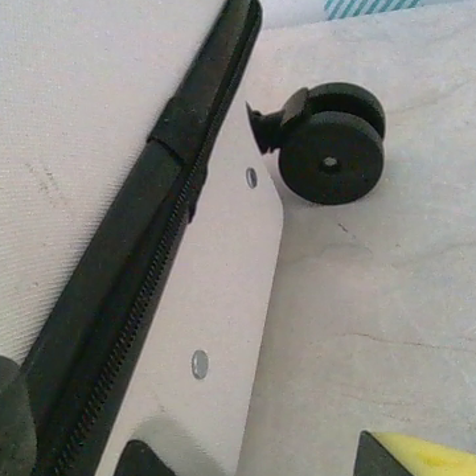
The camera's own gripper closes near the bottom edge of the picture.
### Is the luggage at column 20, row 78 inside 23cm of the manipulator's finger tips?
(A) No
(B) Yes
(B) Yes

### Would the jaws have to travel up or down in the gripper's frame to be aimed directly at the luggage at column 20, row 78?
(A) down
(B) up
(B) up

